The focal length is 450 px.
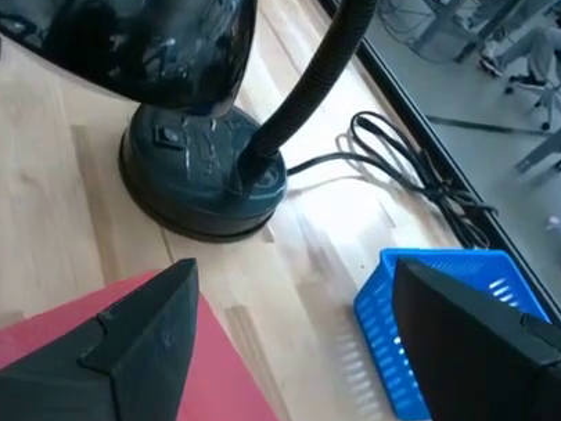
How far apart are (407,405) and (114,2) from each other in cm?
28.7

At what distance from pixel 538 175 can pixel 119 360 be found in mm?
3346

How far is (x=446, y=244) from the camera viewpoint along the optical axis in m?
0.463

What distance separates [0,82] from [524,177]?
307.0cm

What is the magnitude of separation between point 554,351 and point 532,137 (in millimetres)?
3751

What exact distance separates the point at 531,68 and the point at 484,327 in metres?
3.886

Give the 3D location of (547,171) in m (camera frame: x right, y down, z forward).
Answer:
(1.768, -0.263, 3.035)

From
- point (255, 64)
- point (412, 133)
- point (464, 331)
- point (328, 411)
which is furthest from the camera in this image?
point (412, 133)

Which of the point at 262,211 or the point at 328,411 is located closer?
the point at 328,411

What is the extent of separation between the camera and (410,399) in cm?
29.9

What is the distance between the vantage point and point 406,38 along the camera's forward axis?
3.345 metres

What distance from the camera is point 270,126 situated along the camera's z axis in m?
0.320

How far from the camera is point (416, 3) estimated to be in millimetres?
3454

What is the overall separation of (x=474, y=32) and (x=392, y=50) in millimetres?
775

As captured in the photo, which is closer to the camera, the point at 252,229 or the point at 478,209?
the point at 252,229

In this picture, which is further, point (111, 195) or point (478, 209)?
point (478, 209)

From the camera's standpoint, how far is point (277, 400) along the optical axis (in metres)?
0.274

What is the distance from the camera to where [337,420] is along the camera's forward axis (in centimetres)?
28.6

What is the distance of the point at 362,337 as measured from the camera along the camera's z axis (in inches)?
13.24

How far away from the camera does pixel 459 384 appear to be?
0.261 ft

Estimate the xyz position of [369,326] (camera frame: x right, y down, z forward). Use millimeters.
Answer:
(64, 84, 330)

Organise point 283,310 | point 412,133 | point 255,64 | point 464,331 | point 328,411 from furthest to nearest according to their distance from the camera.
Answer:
point 412,133, point 255,64, point 283,310, point 328,411, point 464,331

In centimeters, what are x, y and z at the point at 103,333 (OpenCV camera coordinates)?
(-2.7, 1.9, 6.8)
